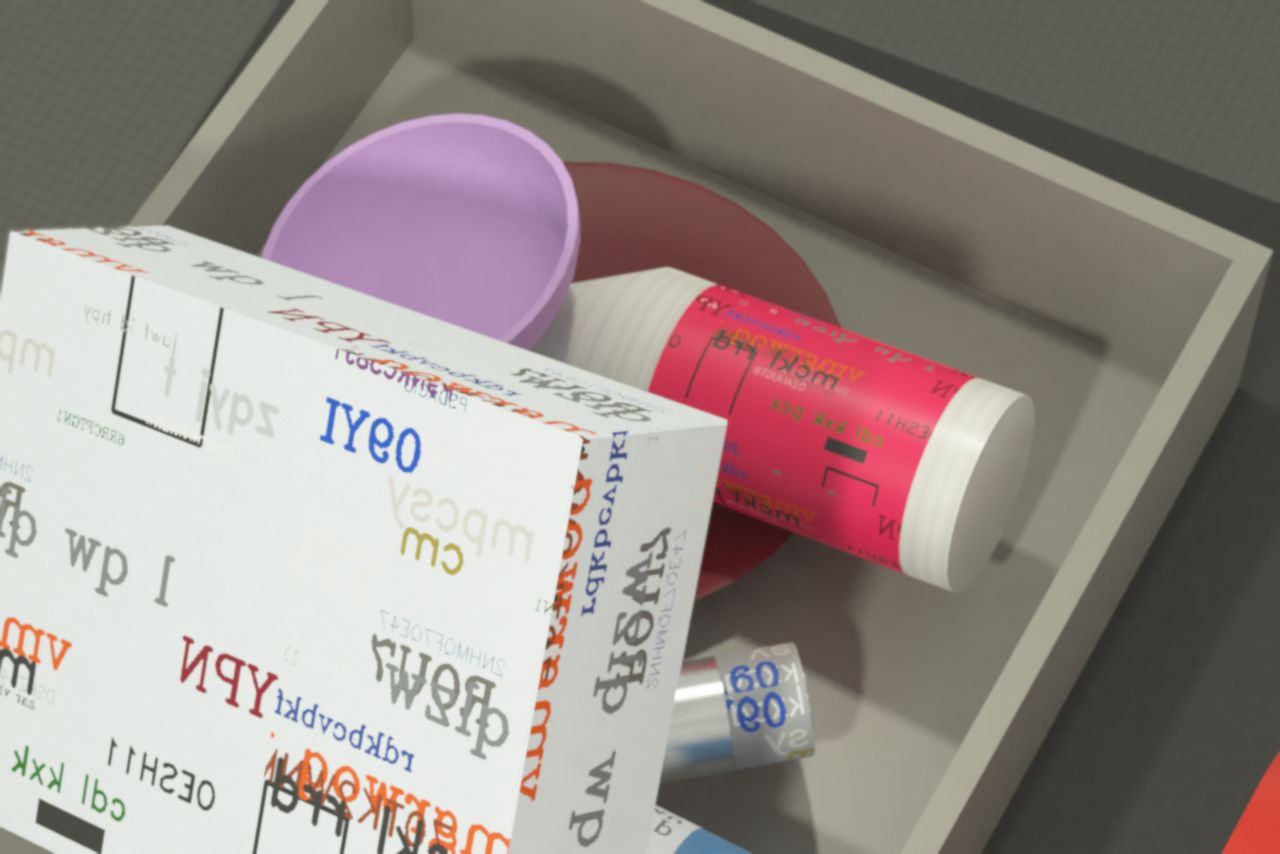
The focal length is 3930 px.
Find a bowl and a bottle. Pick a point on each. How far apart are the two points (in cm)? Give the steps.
Bowl: at (442, 224), depth ~ 118.4 cm
Bottle: at (815, 419), depth ~ 112.0 cm
Gap across the image ~ 12.4 cm
Depth gap = 118.4 - 112.0 = 6.4 cm
Distance = sqrt(gap across the image**2 + depth gap**2) = sqrt(12.4**2 + 6.4**2) = 14.0 cm
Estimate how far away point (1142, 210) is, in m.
1.167
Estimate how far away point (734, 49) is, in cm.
120.2
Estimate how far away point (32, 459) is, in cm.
104.1
